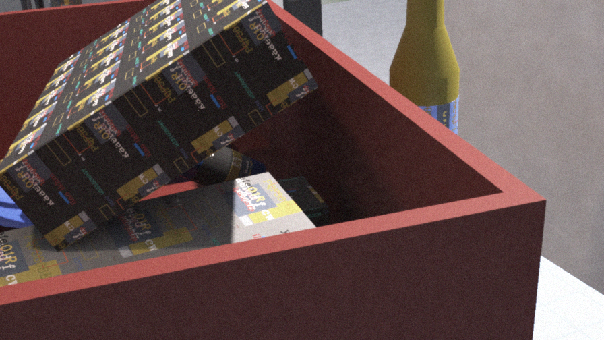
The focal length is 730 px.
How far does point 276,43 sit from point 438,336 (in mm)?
176

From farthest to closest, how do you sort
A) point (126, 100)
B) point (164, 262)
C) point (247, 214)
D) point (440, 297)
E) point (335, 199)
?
point (335, 199)
point (247, 214)
point (126, 100)
point (440, 297)
point (164, 262)

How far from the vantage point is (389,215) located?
32.0 cm

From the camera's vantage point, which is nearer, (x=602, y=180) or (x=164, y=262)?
(x=164, y=262)

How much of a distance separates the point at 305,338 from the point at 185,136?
145 mm

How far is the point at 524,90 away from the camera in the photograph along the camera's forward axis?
99.2 cm

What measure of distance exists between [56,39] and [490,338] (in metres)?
0.622

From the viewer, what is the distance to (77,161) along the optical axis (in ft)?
1.315

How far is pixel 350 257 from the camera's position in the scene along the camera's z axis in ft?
1.010

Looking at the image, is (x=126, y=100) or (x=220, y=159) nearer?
(x=126, y=100)

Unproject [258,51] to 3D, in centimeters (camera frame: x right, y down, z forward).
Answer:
(-2.4, -6.5, 39.7)

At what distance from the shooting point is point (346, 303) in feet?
1.039

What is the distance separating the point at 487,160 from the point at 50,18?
0.584 m

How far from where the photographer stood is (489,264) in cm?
33.1

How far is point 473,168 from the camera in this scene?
360 millimetres

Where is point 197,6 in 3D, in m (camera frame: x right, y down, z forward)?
(-0.072, -0.112, 0.498)

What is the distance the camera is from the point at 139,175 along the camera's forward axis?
16.14 inches
